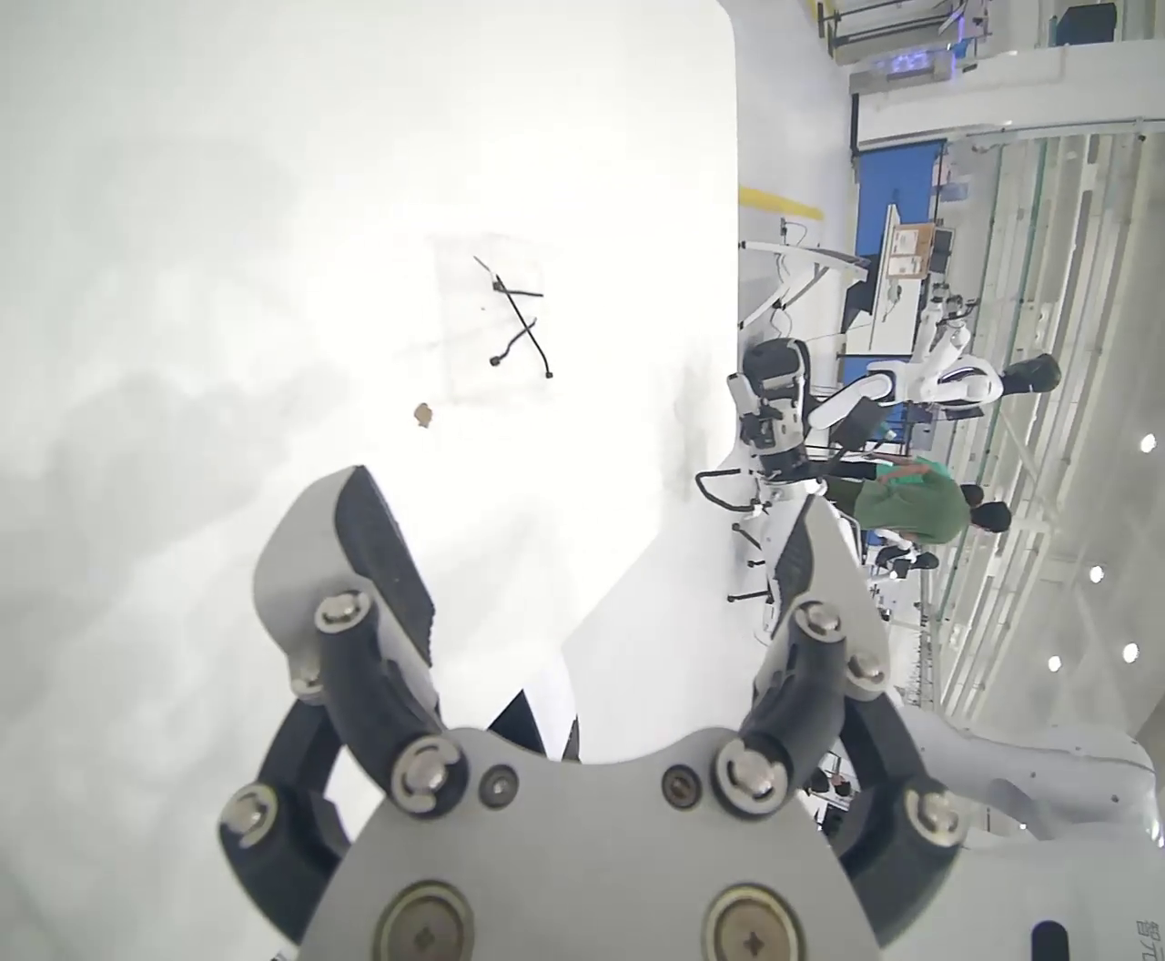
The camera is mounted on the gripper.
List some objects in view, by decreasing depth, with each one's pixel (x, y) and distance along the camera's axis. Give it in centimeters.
- white desk: [890, 328], 215.8 cm
- cardboard box: [908, 255], 186.2 cm
- white desk: [481, 257], 26.7 cm

